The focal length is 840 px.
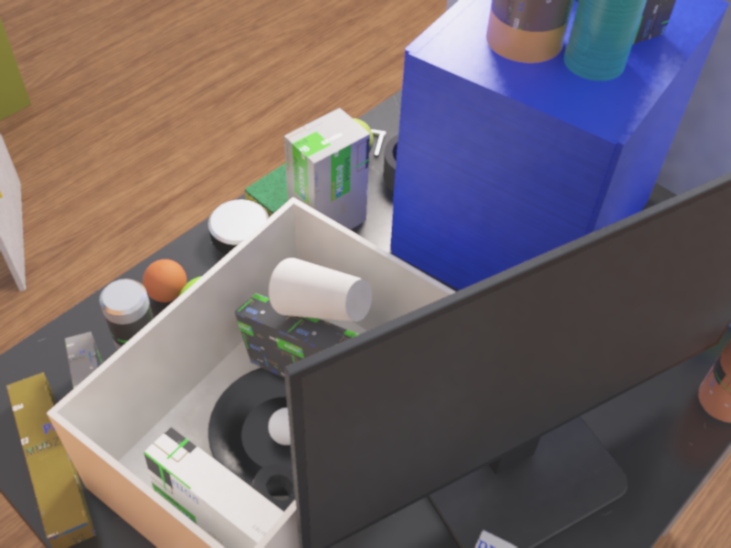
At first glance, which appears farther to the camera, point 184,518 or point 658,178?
point 658,178

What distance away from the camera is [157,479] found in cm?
92.5

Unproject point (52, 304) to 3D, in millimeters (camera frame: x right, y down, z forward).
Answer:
(-816, 80, 2200)

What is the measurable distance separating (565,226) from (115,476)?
556mm

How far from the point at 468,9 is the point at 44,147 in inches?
75.70

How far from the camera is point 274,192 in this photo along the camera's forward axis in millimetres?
1237

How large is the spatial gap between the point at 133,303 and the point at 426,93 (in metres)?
0.413

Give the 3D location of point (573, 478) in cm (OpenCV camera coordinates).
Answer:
(24.2, 23.8, 98.4)

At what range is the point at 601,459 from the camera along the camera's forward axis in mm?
1000

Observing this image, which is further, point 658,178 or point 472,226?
point 658,178

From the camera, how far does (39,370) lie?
42.01 inches

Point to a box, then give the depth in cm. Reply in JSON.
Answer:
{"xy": [208, 492], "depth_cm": 87.2}

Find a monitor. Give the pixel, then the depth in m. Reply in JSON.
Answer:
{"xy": [509, 382], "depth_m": 0.776}

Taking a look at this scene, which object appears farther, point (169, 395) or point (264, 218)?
point (264, 218)

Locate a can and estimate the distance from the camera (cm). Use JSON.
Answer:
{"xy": [235, 224], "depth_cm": 118.6}

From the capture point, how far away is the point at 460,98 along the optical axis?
0.937 meters

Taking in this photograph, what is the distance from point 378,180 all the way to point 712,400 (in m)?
0.568

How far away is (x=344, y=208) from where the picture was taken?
118.8cm

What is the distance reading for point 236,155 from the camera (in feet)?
8.440

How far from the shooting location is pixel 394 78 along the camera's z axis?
2.831 meters
